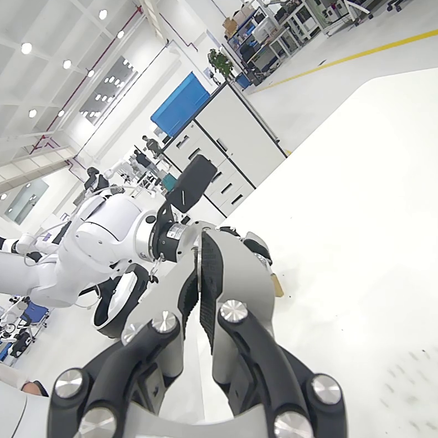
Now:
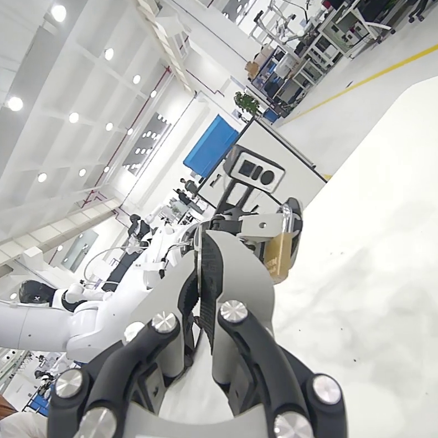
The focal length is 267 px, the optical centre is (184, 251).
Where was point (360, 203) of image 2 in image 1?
[315, 182]
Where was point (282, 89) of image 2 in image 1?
[258, 55]
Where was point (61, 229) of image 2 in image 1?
[6, 175]
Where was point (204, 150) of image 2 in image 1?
[173, 108]
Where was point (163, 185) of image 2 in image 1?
[124, 139]
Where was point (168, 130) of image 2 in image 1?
[133, 79]
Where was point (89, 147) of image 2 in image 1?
[43, 84]
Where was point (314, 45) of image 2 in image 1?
[295, 14]
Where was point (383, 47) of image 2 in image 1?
[359, 30]
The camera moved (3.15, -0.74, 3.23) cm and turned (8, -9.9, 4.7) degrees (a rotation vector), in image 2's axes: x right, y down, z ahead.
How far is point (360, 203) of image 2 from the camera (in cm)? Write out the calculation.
In image 1: (315, 182)
Lens distortion: small
Without the rotation = (315, 182) rotated by (-8, 9.9, -4.7) degrees = (368, 202)
Shift in x = 368 - 360 = 8 px, too small to triangulate
Depth ≈ 40.6 cm
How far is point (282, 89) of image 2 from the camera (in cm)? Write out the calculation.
In image 1: (258, 55)
Lens distortion: too large to triangulate
Depth ≈ 528.0 cm
